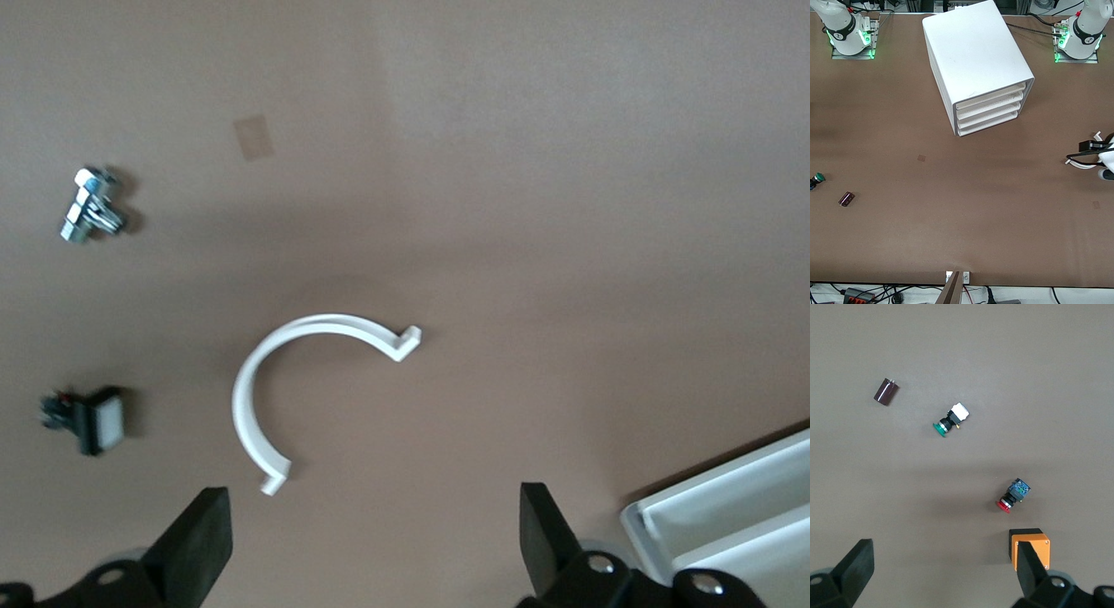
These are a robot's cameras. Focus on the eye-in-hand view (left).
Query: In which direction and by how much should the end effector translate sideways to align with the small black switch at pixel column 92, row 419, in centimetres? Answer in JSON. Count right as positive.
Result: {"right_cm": -24.6}
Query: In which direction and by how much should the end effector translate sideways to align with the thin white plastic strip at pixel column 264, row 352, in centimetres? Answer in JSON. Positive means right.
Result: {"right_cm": -10.5}
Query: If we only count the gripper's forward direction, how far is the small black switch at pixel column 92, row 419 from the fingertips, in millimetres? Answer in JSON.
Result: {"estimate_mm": 226}
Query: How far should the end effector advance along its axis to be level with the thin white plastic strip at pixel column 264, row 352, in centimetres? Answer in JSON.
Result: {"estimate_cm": 22.7}
